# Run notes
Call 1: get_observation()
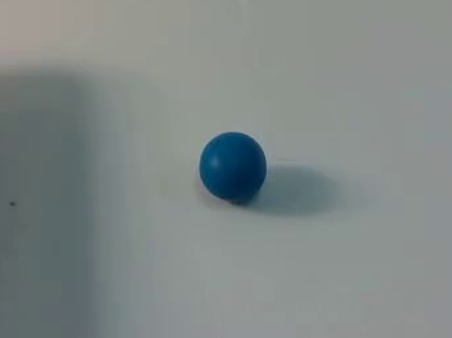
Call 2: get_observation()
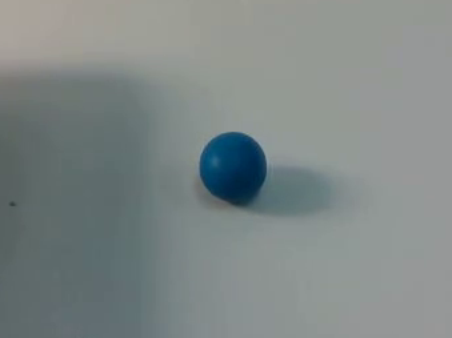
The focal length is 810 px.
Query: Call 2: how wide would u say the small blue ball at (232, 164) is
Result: Looks like 1.6 in.
